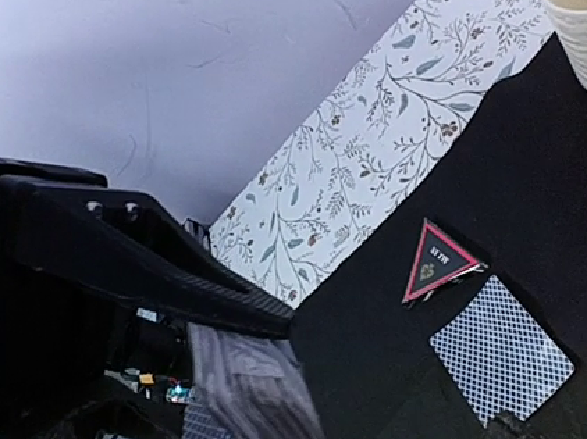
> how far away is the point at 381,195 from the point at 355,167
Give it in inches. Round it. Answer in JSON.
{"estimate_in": 2}
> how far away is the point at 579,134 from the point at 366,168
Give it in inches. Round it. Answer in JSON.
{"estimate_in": 8}
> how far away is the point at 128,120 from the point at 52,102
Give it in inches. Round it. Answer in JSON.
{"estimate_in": 4}
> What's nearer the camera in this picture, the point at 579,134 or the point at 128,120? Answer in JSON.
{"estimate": "point at 579,134"}
